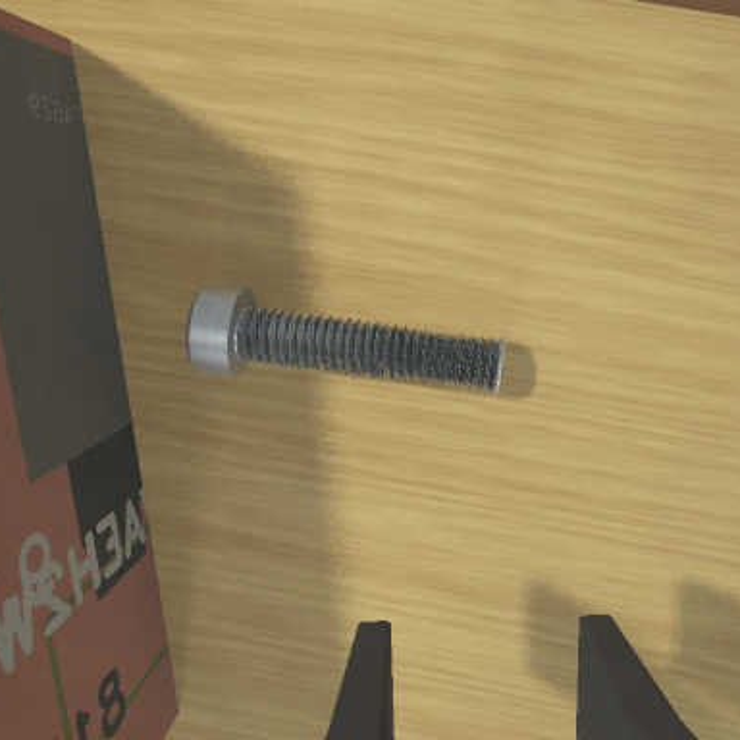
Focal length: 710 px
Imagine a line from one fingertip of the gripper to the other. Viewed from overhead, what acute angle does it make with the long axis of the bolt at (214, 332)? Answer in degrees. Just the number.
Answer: 8
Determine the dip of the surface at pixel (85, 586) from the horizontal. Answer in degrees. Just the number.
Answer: 90
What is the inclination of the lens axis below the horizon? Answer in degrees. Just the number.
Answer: 75
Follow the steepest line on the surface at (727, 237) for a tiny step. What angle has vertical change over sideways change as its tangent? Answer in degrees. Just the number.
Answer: 0
